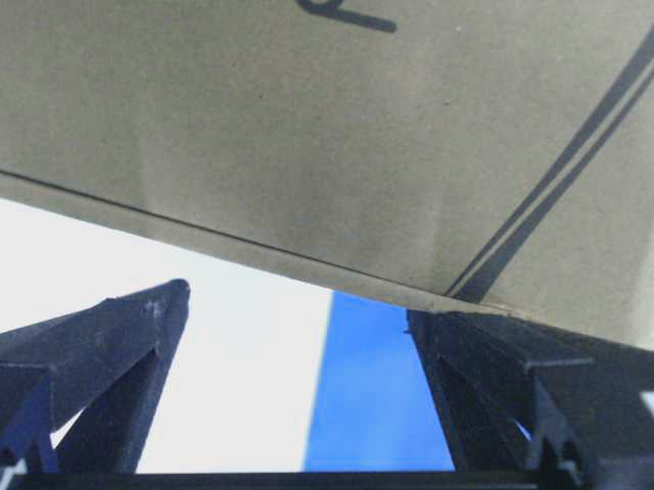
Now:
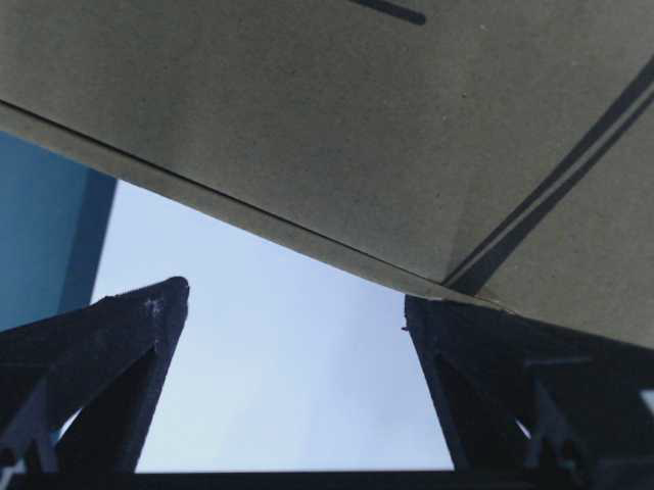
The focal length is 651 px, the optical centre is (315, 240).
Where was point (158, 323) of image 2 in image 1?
on the gripper
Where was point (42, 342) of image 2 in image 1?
on the gripper
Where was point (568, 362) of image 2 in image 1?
on the gripper
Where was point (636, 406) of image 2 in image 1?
on the gripper
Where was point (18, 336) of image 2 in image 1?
on the gripper
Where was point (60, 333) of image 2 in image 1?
on the gripper
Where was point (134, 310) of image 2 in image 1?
on the gripper
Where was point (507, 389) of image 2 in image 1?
on the gripper
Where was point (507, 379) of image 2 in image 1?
on the gripper
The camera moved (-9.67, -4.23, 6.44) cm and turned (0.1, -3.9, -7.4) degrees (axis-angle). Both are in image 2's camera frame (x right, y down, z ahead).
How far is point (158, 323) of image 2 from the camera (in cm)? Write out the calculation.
Match in image 1: it moves with the camera, so can't triangulate
Depth by eye ≈ 14.3 cm
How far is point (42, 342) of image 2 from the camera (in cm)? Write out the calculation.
Match in image 1: it moves with the camera, so can't triangulate
Depth by eye ≈ 10.3 cm
